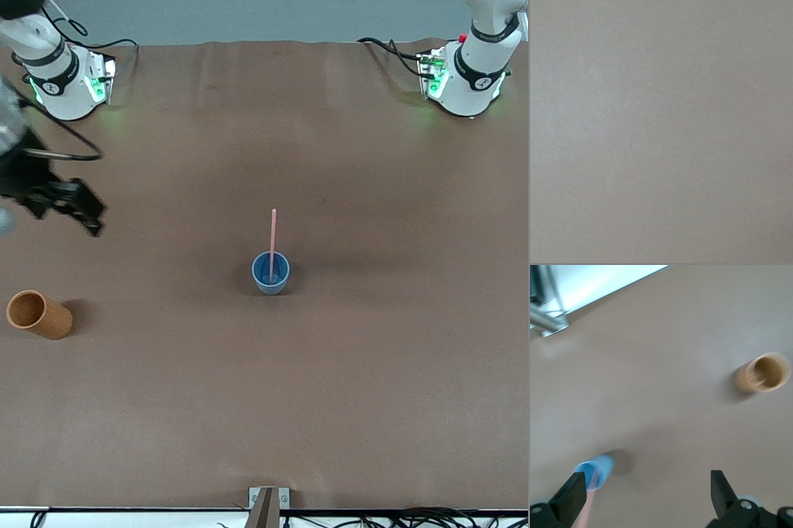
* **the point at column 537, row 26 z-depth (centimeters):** 62.1
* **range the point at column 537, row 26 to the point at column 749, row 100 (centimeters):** 25.7
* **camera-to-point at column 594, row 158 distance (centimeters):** 61.8
